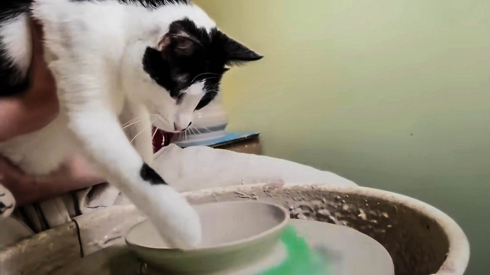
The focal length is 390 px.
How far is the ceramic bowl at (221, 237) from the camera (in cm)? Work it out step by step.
Endpoints: (125, 241), (287, 222)
Physical span ≈ 21.7 cm
Apparent span = √((287 - 125)² + (241 - 222)²) = 163 px
Distance = focal length · physical span / apparent span = 390 · 21.7 / 163 = 51.9 cm
